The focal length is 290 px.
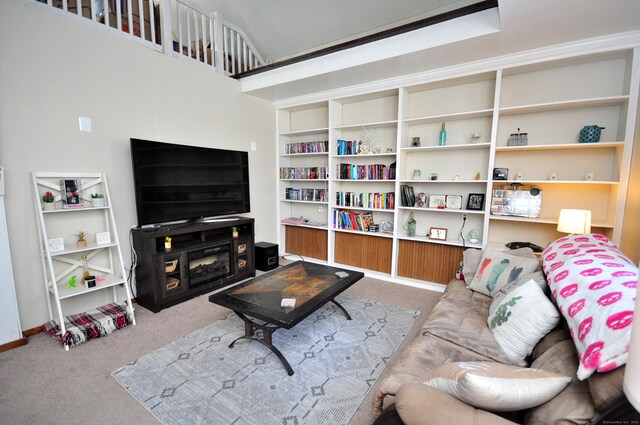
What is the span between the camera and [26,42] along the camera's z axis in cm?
225

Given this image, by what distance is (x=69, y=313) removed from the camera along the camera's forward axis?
2600 millimetres

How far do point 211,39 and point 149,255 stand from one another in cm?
280

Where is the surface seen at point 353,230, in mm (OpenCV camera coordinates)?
(465, 250, 3967)

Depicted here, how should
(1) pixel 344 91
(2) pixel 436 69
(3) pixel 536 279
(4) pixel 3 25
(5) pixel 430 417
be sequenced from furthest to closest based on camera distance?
1. (1) pixel 344 91
2. (2) pixel 436 69
3. (4) pixel 3 25
4. (3) pixel 536 279
5. (5) pixel 430 417

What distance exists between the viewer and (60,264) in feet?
8.30

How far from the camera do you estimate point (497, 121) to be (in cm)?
294

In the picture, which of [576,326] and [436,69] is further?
[436,69]

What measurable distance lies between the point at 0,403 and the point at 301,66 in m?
3.71

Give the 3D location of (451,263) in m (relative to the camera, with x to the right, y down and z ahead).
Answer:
(1.51, 0.58, 3.28)

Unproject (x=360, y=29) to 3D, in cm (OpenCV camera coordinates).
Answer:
(59, -266, 416)

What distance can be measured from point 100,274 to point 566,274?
3.66m

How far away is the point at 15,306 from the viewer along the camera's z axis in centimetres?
220

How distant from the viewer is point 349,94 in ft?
12.4

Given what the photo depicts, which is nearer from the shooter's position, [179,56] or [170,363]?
[170,363]

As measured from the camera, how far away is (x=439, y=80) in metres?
3.15

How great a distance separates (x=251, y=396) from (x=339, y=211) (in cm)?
278

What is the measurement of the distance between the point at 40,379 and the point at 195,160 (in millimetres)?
2216

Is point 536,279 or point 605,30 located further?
point 605,30

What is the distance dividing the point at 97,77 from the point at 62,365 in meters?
2.41

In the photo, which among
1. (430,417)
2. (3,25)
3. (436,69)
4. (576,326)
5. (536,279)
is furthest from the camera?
(436,69)

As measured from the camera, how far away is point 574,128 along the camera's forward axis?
2803 millimetres

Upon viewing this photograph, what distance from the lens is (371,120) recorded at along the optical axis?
3.99 meters
